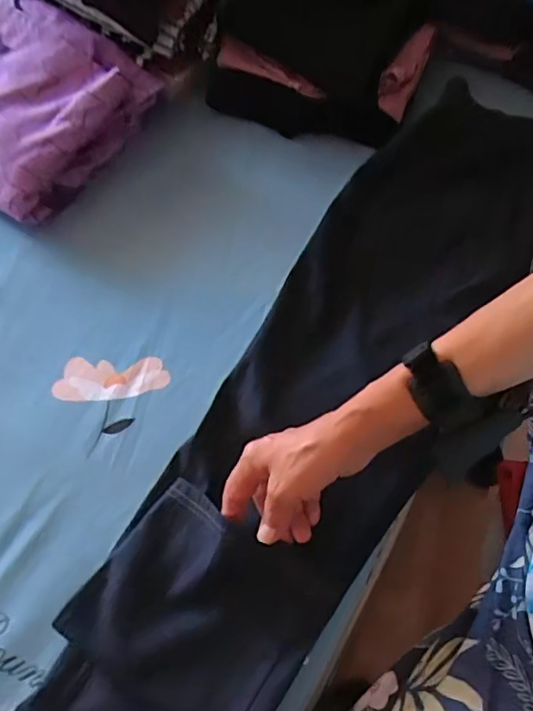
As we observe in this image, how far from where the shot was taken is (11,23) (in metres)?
0.775

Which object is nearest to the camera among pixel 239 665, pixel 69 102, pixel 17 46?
pixel 239 665

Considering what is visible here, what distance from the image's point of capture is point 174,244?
0.692 meters

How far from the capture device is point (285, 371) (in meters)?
0.537

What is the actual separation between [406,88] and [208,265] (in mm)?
301

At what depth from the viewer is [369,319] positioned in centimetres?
55.5

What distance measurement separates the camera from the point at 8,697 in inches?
18.63

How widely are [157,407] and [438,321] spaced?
29.8 centimetres

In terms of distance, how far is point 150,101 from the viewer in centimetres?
76.0

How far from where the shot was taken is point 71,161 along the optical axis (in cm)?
69.6

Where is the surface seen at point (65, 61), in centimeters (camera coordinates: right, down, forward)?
(-20.4, -31.4, 73.8)

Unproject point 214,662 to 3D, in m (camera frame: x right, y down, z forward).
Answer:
(-0.039, 0.258, 0.439)

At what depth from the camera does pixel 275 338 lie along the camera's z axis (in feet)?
1.796

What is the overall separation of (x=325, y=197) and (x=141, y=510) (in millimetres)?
406

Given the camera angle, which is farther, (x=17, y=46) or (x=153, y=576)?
(x=17, y=46)

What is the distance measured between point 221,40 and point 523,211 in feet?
1.331

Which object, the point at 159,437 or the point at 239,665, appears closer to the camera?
the point at 239,665

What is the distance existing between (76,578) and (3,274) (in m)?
0.340

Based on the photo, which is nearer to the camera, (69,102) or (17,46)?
(69,102)

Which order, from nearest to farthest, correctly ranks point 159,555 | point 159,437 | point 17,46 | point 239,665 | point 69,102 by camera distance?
point 239,665 < point 159,555 < point 159,437 < point 69,102 < point 17,46

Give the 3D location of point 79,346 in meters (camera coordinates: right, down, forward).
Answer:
(-0.179, 0.002, 0.631)

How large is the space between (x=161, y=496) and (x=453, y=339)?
0.987 ft

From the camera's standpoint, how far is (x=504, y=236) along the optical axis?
2.011 feet
